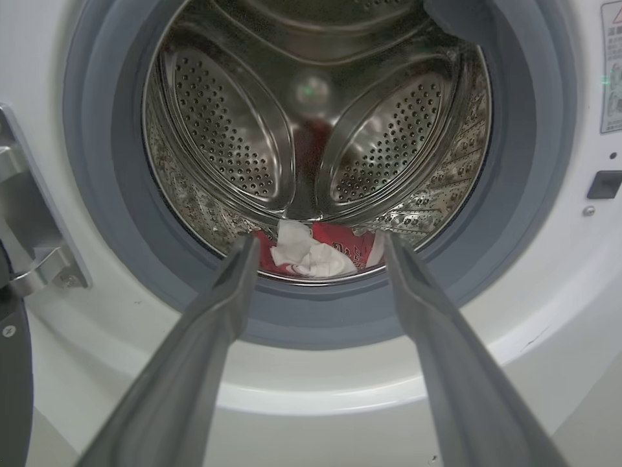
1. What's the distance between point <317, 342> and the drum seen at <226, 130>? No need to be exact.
Looks like 44 centimetres.
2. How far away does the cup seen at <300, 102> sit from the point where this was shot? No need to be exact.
I can't tell, because I don't see any cup.
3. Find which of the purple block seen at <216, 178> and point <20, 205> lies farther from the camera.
I can't answer that: there isn't a purple block in the photo.
